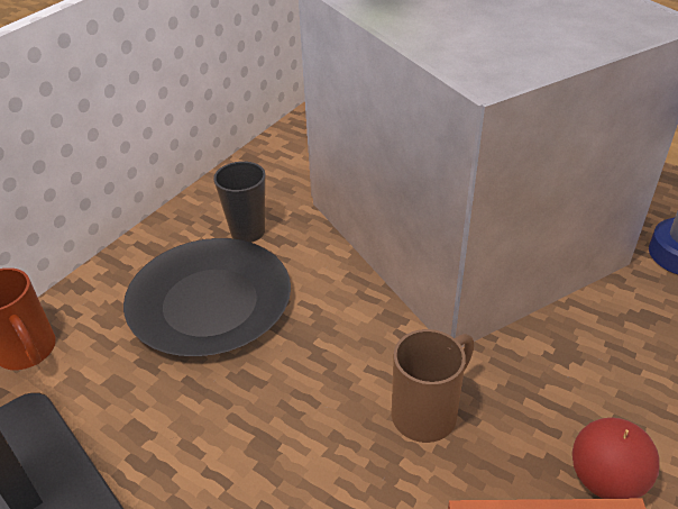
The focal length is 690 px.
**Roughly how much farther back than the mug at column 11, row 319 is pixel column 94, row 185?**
0.258 m.

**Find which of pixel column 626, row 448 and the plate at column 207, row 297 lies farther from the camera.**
The plate at column 207, row 297.

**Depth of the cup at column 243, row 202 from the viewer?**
0.879 m.

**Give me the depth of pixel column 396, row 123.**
0.705 m.

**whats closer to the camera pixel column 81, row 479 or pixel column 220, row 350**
Pixel column 81, row 479.

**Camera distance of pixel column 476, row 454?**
0.685 m.

